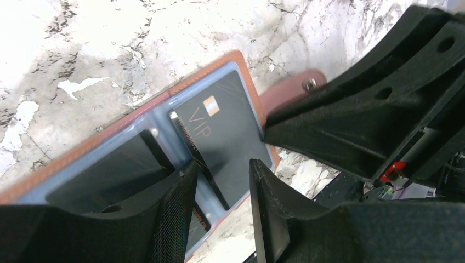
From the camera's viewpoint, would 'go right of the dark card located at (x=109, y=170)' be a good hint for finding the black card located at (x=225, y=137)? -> Yes
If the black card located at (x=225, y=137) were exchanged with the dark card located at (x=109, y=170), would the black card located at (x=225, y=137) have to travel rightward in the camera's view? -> No
